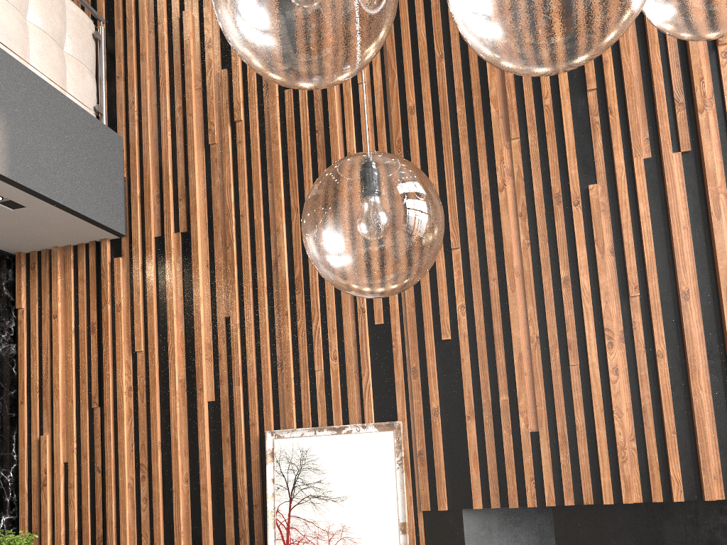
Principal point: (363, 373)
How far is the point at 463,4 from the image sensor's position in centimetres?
69

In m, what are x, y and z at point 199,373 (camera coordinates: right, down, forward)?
(-0.90, 0.00, 3.40)

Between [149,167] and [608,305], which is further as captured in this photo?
[149,167]

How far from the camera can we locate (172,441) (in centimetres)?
341

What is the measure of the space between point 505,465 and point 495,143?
1602 mm

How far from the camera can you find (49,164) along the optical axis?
120 inches

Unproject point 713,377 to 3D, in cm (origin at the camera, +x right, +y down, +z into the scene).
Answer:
(158, 2, 281)

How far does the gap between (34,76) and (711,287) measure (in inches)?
132

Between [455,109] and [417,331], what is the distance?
1.17 m

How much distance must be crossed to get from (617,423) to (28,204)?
3038 millimetres

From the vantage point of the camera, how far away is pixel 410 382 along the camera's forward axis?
3.14 meters

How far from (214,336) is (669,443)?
2.36 metres

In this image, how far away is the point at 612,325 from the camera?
291 centimetres

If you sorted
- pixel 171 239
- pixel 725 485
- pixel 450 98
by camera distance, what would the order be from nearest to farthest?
pixel 725 485 → pixel 450 98 → pixel 171 239

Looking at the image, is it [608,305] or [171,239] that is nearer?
[608,305]

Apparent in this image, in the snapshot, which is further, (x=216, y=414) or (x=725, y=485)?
(x=216, y=414)

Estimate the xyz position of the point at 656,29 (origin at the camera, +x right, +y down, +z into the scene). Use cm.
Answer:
(140, -165, 297)

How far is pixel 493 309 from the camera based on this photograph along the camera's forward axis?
3063 millimetres

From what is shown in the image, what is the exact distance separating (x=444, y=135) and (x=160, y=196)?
167cm

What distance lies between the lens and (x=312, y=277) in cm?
331

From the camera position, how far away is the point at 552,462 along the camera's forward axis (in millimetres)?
2945

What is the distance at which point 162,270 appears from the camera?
3.56m

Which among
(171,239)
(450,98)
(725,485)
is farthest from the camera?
(171,239)
